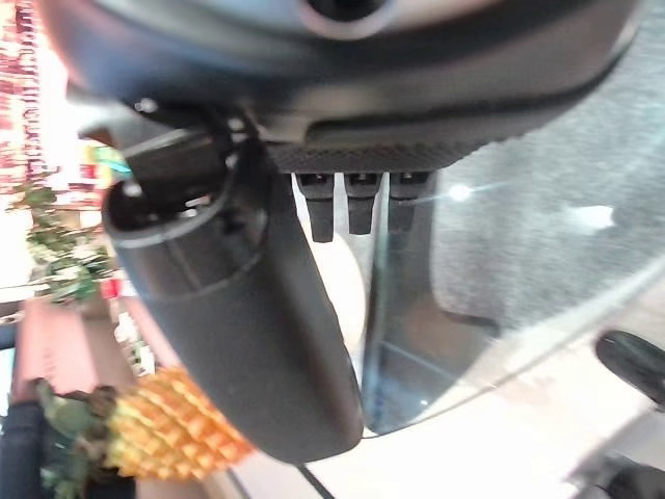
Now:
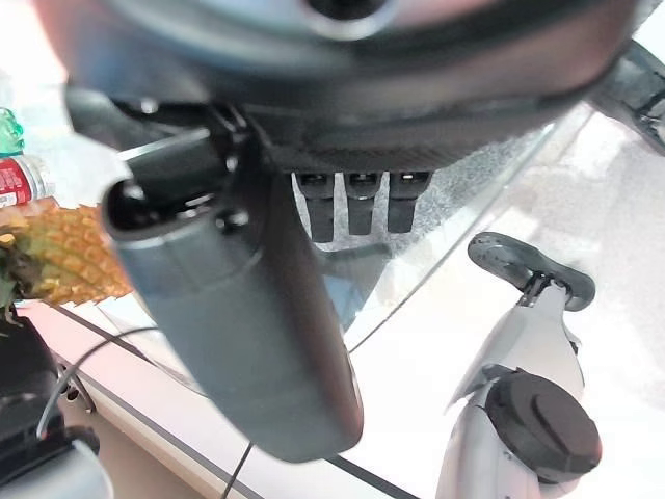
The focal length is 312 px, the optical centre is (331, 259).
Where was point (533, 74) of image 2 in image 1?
on the gripper
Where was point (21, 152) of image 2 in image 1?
hidden
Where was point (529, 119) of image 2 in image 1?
on the gripper
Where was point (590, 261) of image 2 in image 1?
out of view
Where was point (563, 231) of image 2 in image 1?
out of view
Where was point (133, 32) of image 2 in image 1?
on the gripper
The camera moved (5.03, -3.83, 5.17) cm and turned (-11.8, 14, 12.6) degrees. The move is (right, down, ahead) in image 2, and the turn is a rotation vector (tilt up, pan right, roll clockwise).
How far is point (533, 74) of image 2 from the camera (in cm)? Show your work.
In image 1: it moves with the camera, so can't triangulate
Estimated depth: about 4.4 cm
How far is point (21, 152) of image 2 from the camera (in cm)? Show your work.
In image 1: hidden, so can't triangulate
Estimated depth: about 39.6 cm
